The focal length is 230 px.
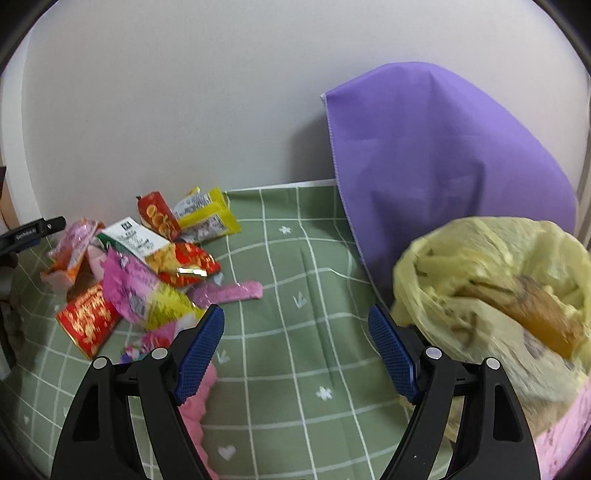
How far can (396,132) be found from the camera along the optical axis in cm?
21.4

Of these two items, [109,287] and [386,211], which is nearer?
[109,287]

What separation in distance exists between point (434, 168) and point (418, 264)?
0.468 ft

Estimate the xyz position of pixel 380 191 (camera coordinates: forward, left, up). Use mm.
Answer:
(239, -94, 65)

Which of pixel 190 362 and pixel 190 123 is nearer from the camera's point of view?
pixel 190 362

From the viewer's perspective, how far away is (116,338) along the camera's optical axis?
0.549ft

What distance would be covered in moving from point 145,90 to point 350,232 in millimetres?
310

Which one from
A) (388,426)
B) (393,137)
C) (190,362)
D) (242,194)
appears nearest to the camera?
(190,362)

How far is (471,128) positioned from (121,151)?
0.447 metres

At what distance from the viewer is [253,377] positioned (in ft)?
0.554

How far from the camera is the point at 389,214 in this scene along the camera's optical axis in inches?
9.62

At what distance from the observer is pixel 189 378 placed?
6.8 cm

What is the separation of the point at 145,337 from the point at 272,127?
0.264 m

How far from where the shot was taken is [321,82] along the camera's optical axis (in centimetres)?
22.0

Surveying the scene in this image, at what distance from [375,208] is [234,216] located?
0.161 meters

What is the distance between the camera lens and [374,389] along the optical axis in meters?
0.156

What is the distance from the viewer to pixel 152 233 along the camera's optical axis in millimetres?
203

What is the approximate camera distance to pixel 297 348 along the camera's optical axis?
0.625 feet

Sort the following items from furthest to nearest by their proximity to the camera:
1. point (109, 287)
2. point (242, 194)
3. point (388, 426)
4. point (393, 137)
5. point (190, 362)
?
point (242, 194)
point (393, 137)
point (109, 287)
point (388, 426)
point (190, 362)

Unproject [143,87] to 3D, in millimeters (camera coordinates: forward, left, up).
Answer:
(176, 188, 199)

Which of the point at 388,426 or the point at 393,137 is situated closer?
the point at 388,426

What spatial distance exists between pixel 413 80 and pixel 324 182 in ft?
0.574

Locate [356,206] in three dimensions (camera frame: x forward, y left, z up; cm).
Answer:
(23.0, -6.2, 4.4)
